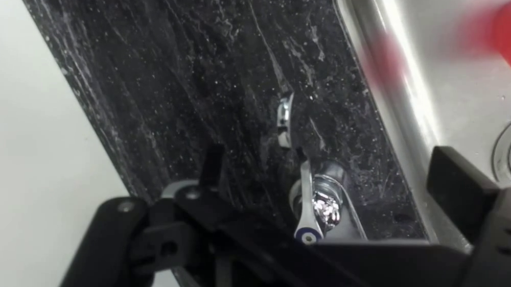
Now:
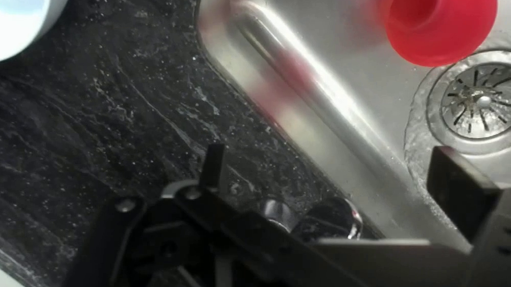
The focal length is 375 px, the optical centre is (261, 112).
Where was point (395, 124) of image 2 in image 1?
[459, 145]
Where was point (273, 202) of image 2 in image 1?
[336, 167]
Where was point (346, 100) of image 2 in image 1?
[422, 105]
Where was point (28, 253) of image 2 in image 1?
[116, 115]
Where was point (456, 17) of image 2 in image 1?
out of view
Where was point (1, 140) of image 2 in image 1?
[117, 7]
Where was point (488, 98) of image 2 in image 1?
out of view
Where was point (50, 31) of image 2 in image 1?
out of view
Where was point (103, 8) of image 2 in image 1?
out of view
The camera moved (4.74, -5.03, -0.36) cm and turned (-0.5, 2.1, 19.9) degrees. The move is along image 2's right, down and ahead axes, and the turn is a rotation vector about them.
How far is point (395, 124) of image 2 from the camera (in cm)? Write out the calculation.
Match in image 1: (459, 145)
Lens distortion: small
Corrected for the turn = (459, 145) rotated by (0.5, -2.1, -19.9) degrees = (441, 75)
Disparity in y = 75 - 124 = -49 px
Pixels from centre = 75 - 112 = -37 px
Depth = (focal length × move down - pixels from centre × move ahead) / disparity = (375 × (-5.03) - (-37) × (-0.36)) / (-49) = (-1886.25 - 13.32) / (-49) = -1899.57 / (-49) = 38.8 cm
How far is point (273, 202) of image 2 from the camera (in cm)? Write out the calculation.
Match in image 1: (336, 167)
Lens distortion: small
Corrected for the turn = (336, 167) rotated by (0.5, -2.1, -19.9) degrees = (336, 137)
Disparity in y = 137 - 202 = -65 px
Pixels from centre = 137 - 112 = 25 px
Depth = (focal length × move down - pixels from centre × move ahead) / disparity = (375 × (-5.03) - 25 × (-0.36)) / (-65) = (-1886.25 - (-9)) / (-65) = -1877.25 / (-65) = 28.9 cm
